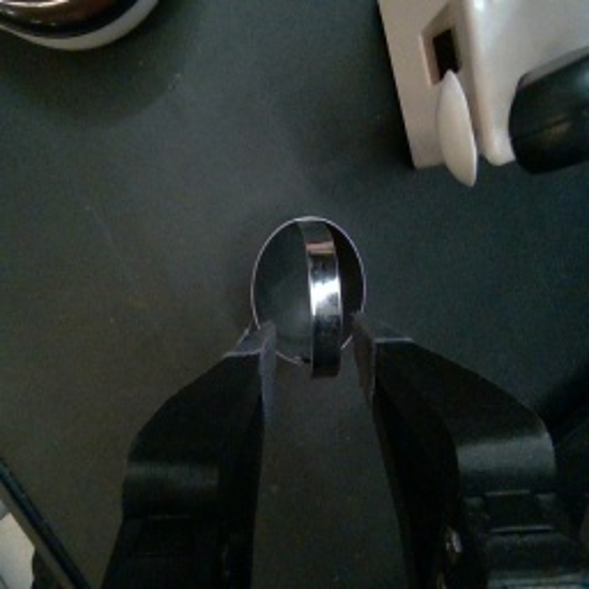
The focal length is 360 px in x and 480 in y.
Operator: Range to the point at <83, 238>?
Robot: 16.7 centimeters.
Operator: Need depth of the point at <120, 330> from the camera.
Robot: 17.2 centimeters.
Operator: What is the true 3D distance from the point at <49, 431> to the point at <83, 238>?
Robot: 7.2 centimeters.
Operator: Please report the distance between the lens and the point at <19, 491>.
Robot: 16.9 centimeters.
